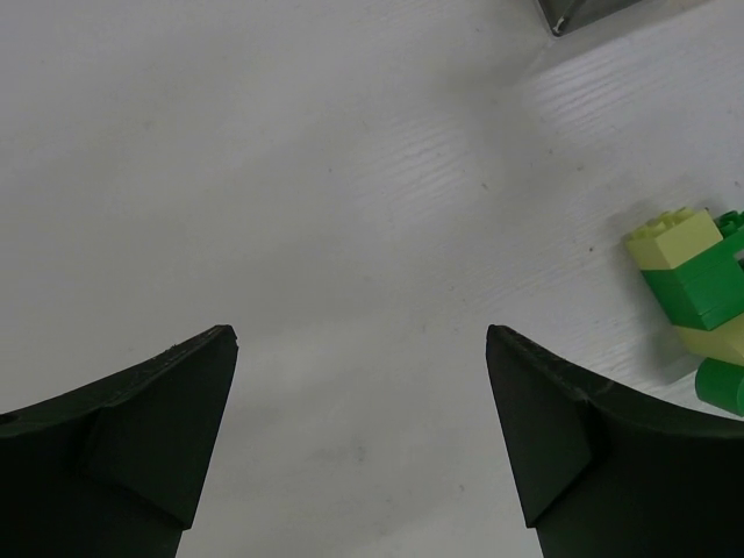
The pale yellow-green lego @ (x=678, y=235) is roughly 29 mm across.
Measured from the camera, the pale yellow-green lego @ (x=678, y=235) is 238 mm away.
